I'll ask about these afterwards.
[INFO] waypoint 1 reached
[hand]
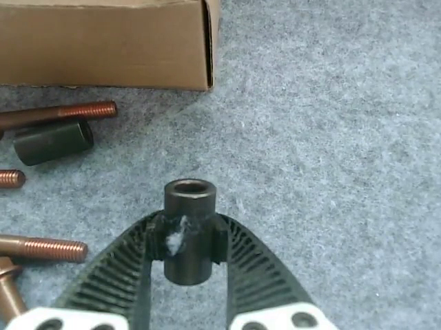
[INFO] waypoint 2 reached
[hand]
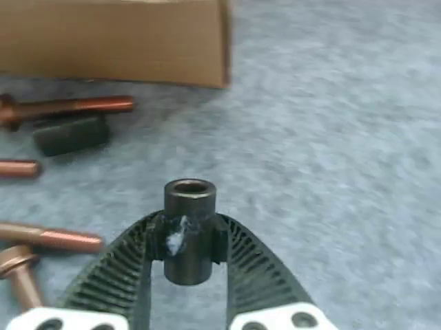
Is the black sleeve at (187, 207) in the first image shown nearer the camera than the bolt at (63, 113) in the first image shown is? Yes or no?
Yes
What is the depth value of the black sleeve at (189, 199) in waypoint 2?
Estimated at 105 mm.
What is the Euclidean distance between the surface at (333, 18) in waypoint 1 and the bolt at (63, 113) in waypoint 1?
Straight line: 168 mm.
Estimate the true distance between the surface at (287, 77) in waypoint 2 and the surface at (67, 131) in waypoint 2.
~121 mm
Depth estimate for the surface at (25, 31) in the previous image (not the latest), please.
135 mm, roughly.
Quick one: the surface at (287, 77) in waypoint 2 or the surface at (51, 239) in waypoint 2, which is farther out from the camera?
I think the surface at (287, 77) in waypoint 2.
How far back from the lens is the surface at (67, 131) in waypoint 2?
157 mm.
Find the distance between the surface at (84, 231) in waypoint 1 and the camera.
It's 154 mm away.
